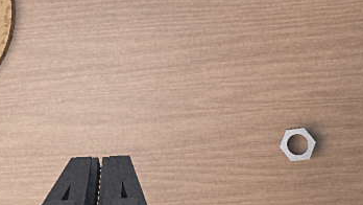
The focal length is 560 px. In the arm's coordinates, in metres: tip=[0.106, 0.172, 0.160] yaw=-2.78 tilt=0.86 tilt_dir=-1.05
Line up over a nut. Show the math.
Nut: pixel (297, 155)
Spot straight below the gripper: (192, 120)
Gap right in the image ≈ 0.045 m
Gap up in the image ≈ -0.015 m
Image right, in the arm's axes = (cos(yaw), sin(yaw)) = (cos(-2.78), sin(-2.78)) = (-0.935, -0.354)
Image up, in the arm's axes = (-sin(yaw), cos(yaw)) = (0.354, -0.935)
Move = gap right × image right + gap up × image up = 0.045 × (-0.935, -0.354) + (-0.015) × (0.354, -0.935) = (-0.047, -0.002) m
Goal = tip + move = (0.106, 0.172) + (-0.047, -0.002) = (0.059, 0.170) m
Length of the move = √((-0.047)² + (-0.002)²) = 0.047 m
Lined up before moving (within 0.02 m)? 0.047 ≥ 0.02, so no
